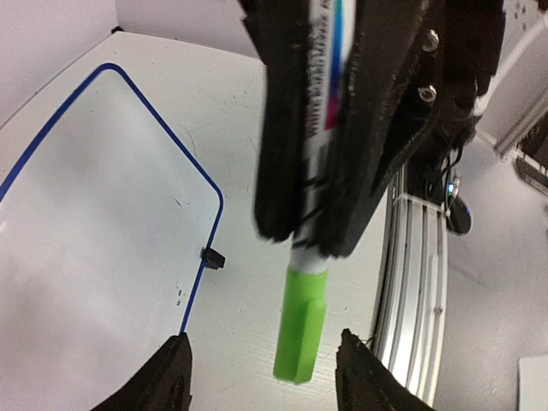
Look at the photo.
Seen from the camera, of pixel 253,346 and pixel 48,355 the further one is pixel 253,346.
The distance between the lens and pixel 146,175 is 242 millimetres.
Of pixel 60,181 and pixel 260,312, the more distant from the viewpoint is pixel 260,312.
